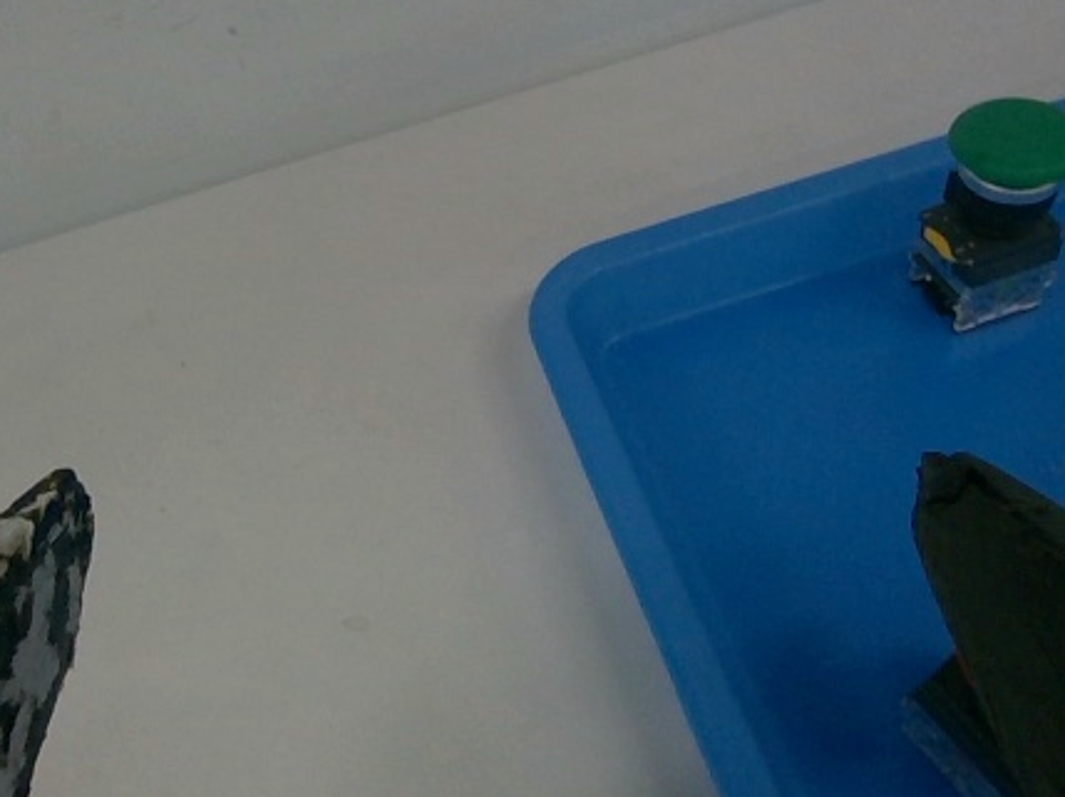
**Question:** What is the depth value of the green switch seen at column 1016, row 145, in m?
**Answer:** 0.305

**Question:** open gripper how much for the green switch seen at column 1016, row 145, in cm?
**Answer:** 3.9

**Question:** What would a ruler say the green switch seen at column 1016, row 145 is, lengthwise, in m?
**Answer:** 0.080

